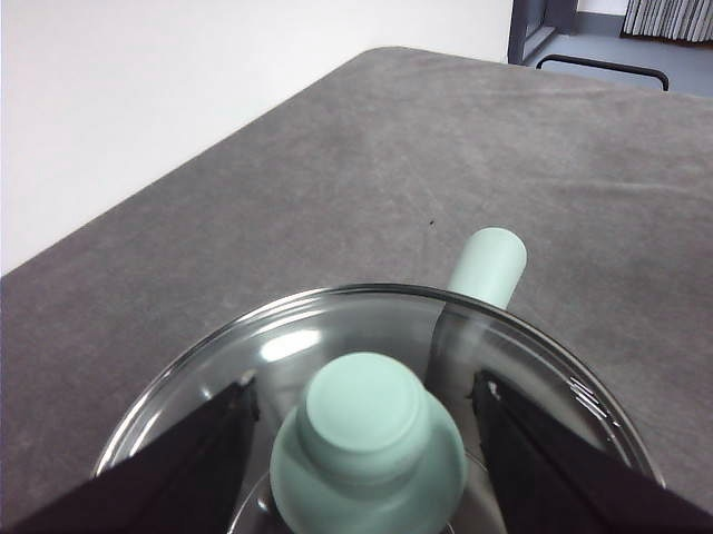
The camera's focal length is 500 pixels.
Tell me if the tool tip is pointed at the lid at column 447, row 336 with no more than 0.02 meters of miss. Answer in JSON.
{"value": false}
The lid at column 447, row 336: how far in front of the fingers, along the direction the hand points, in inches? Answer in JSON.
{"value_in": 2.6}
